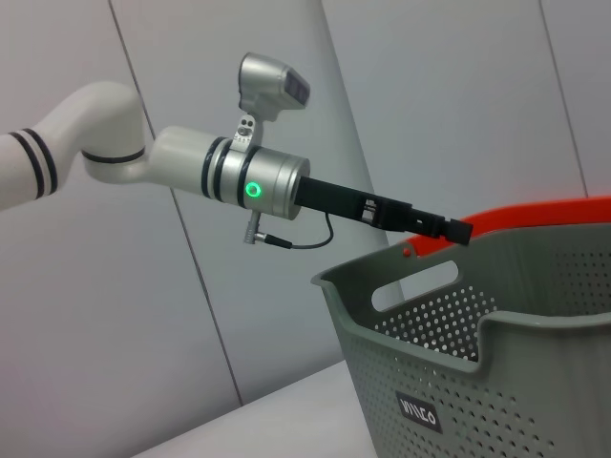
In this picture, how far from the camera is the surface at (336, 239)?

Estimated at 92.3 cm.

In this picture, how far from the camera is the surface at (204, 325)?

Estimated at 85.5 cm.

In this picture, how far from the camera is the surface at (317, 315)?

Estimated at 91.5 cm.

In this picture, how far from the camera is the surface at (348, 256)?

Estimated at 93.1 cm.

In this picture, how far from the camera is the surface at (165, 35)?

Estimated at 82.5 cm.

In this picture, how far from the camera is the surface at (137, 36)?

Estimated at 81.2 cm.

